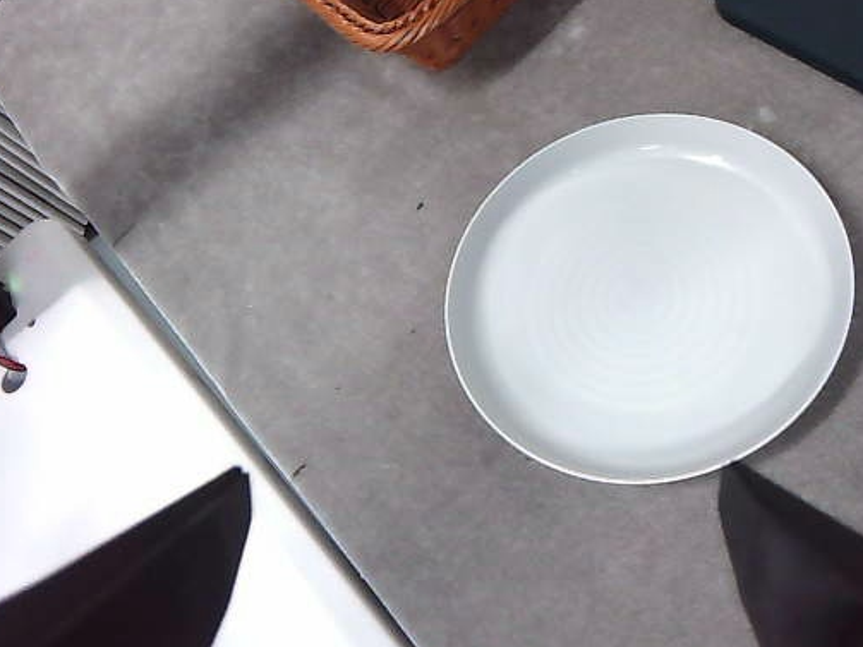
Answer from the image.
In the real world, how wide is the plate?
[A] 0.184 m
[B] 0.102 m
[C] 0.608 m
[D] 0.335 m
[A] 0.184 m
